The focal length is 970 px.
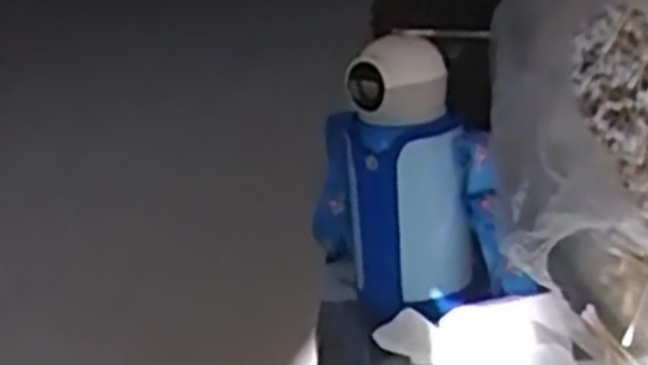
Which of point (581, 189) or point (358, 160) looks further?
point (358, 160)

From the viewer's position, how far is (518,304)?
0.669 metres

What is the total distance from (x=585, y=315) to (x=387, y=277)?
0.155 meters

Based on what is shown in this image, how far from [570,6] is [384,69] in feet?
0.458

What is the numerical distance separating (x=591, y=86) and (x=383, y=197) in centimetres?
17.3

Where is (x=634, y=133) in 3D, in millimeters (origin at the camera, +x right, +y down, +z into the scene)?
(210, -33, 652)

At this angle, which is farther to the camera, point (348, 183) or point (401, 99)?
point (348, 183)

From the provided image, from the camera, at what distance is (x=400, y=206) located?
730 millimetres

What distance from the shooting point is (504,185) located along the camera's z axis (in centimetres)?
69.1

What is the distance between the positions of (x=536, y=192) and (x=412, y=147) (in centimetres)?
9.8

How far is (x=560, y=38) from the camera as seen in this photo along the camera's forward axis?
724 mm

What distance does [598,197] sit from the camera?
55.8cm

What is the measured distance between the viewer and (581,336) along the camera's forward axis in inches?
24.88

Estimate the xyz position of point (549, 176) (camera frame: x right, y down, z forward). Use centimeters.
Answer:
(14.9, -0.4, 63.6)

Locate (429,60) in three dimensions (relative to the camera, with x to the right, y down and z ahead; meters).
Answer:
(0.075, -0.086, 0.691)

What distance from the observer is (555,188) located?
2.040ft

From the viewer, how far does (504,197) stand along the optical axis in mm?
691

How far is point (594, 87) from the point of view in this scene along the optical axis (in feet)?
2.301

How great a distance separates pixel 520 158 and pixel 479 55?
431 millimetres

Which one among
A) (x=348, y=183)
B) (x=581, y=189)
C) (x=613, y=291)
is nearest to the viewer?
(x=581, y=189)

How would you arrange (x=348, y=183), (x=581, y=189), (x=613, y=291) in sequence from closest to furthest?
1. (x=581, y=189)
2. (x=613, y=291)
3. (x=348, y=183)

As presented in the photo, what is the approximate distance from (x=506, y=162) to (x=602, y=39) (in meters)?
0.118
